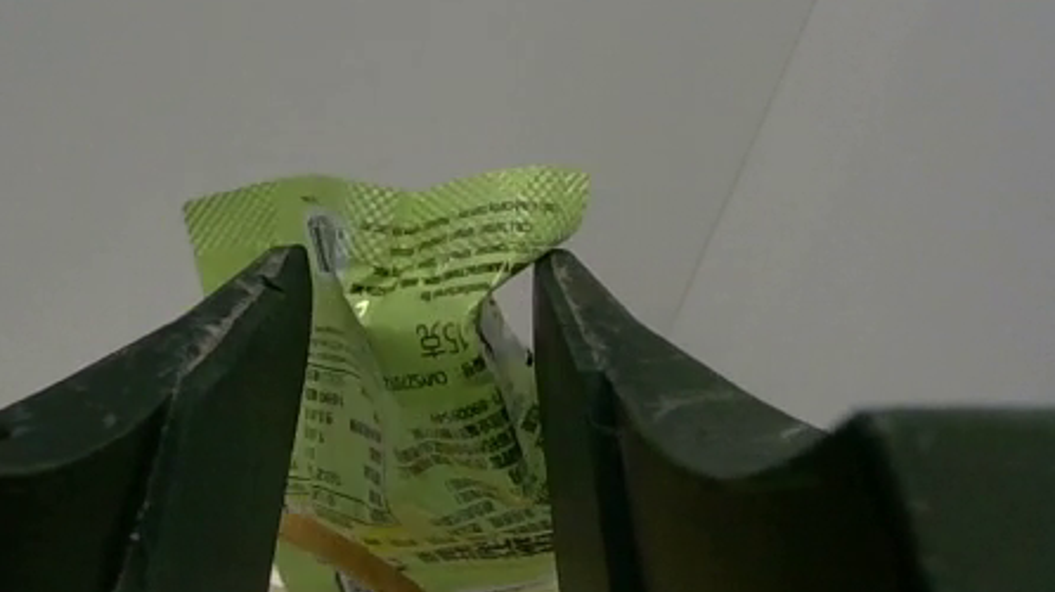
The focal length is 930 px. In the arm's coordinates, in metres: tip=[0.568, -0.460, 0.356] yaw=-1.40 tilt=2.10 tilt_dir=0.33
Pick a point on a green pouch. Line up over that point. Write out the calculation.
Green pouch: at (417, 436)
Going straight down, the gripper lands at: (328, 565)
Error right in the image ≈ 0.006 m
Error up in the image ≈ -0.015 m, after correcting for the viewing angle (in raw pixels, the point is above the landing spot)
Image right, in the arm's axes = (cos(yaw), sin(yaw)) = (cos(-1.40), sin(-1.40)) = (0.170, -0.985)
Image up, in the arm's axes = (-sin(yaw), cos(yaw)) = (0.985, 0.170)
Move = error right * image right + error up * image up = 0.006 * (0.170, -0.985) + (-0.015) * (0.985, 0.170) = (-0.014, -0.008) m
New position = tip + move = (0.568, -0.460) + (-0.014, -0.008) = (0.554, -0.468) m
Distance to move = sqrt((-0.014)^2 + (-0.008)^2) = 0.016 m
Lined up before moving (within 0.02 m)? 0.016 < 0.02, so yes
